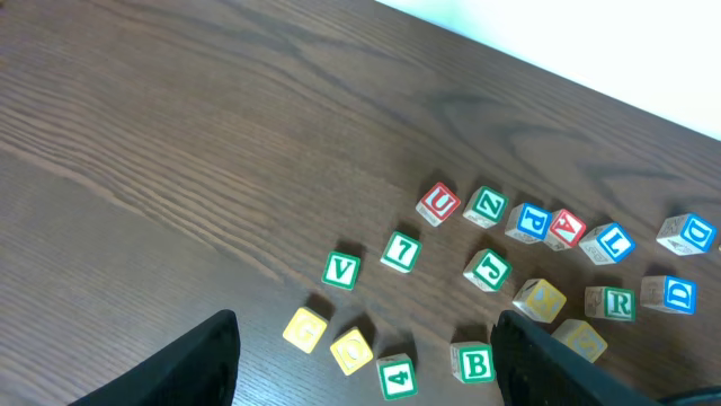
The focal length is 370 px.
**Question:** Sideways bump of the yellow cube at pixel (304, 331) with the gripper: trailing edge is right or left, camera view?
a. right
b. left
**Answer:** a

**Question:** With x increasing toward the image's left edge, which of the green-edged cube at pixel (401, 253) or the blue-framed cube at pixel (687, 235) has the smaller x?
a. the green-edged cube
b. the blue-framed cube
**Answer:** b

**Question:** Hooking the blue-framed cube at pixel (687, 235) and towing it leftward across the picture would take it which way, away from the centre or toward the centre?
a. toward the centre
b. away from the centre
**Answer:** a

